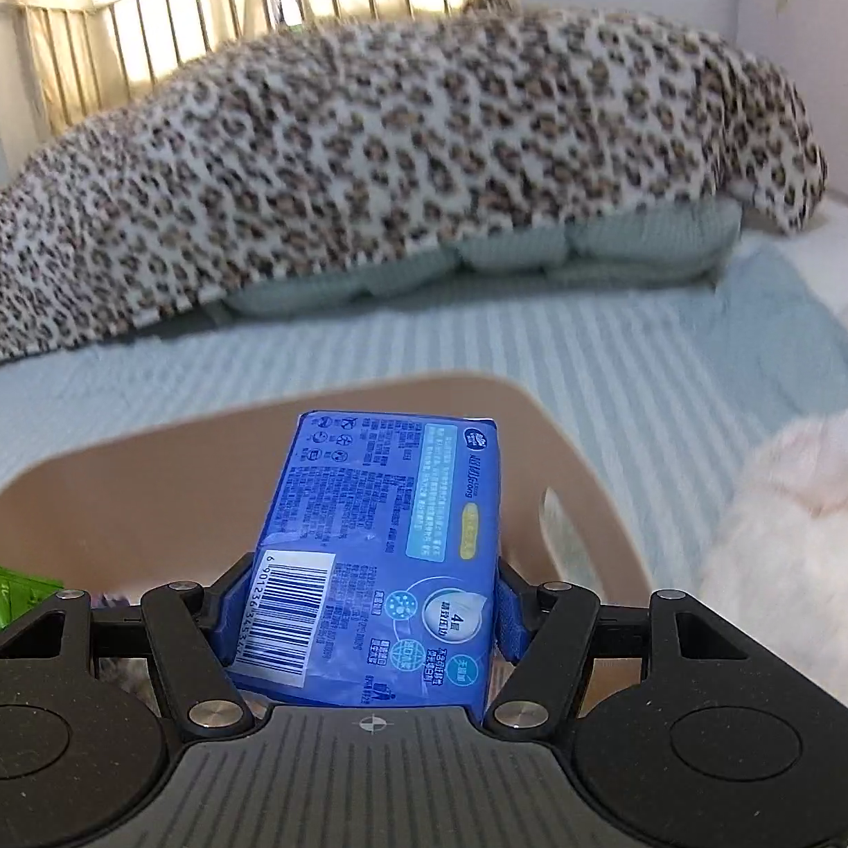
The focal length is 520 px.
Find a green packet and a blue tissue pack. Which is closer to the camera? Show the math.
Green packet: at (14, 596), depth ≈ 15.8 cm
Blue tissue pack: at (382, 547), depth ≈ 11.9 cm
Depths: 11.9 < 15.8
Closer: blue tissue pack
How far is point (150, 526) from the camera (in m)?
0.29
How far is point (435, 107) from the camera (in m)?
0.46
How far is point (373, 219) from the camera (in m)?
0.53
